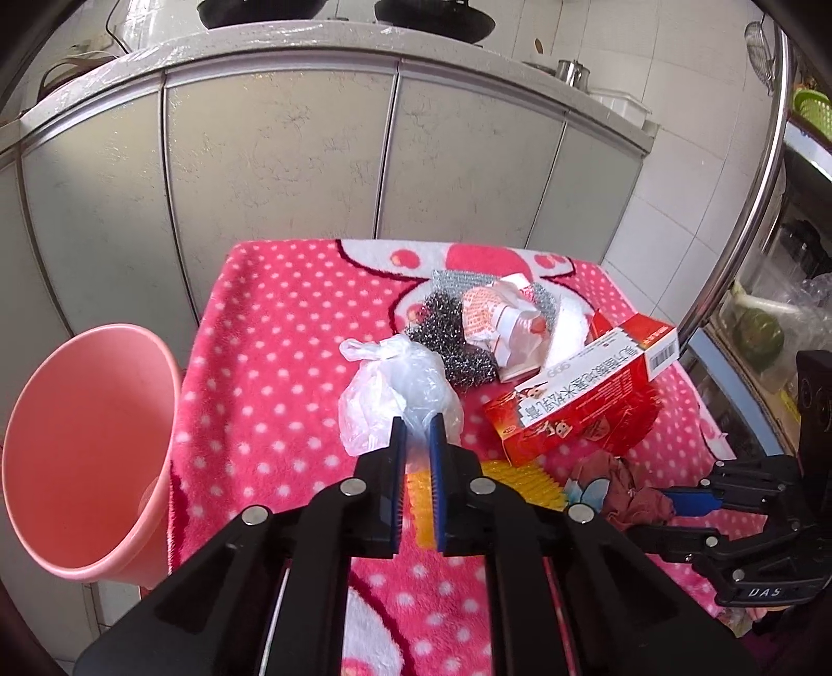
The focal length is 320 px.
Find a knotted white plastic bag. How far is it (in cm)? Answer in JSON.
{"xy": [400, 378], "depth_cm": 12.9}
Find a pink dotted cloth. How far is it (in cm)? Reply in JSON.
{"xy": [255, 435], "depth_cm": 16.3}
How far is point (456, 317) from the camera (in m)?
0.213
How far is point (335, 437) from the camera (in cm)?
17.6
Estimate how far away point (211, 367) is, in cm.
17.4
